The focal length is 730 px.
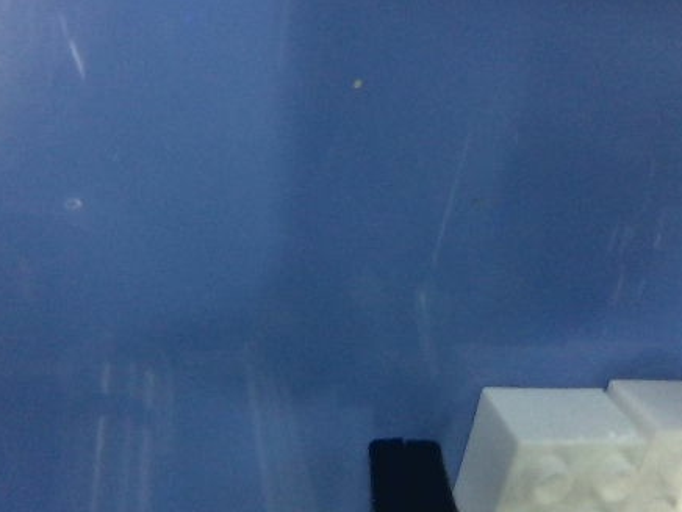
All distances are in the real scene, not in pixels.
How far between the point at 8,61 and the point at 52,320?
0.048 metres

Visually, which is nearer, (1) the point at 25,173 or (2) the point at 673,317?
(1) the point at 25,173

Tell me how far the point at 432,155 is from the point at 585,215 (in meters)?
0.039

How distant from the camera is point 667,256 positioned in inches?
6.47

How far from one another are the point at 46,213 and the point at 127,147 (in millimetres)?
19

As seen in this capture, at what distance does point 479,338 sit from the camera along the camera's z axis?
0.531 ft

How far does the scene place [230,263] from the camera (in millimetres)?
140

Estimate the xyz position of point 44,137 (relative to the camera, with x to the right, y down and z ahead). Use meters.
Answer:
(-0.050, -0.020, 0.122)

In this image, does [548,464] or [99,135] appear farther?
[548,464]

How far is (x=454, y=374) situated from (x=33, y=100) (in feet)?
0.338

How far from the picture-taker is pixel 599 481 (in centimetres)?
15.9

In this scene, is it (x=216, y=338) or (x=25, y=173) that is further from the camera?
(x=216, y=338)

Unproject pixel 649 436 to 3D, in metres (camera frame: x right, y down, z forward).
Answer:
(0.068, 0.039, 0.160)

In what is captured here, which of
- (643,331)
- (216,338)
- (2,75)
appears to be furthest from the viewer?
(643,331)

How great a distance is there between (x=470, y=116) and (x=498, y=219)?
0.024 meters

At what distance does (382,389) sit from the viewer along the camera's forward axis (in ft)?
0.530

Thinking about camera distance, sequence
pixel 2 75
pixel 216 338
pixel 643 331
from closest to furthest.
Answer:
pixel 2 75, pixel 216 338, pixel 643 331

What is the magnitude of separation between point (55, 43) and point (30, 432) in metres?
0.077

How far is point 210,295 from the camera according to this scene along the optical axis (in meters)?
0.142

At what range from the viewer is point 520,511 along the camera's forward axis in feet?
0.520

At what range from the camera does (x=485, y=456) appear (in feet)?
0.544

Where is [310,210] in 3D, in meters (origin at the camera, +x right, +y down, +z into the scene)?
(-0.006, -0.009, 0.139)

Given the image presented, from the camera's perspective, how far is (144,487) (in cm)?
15.8
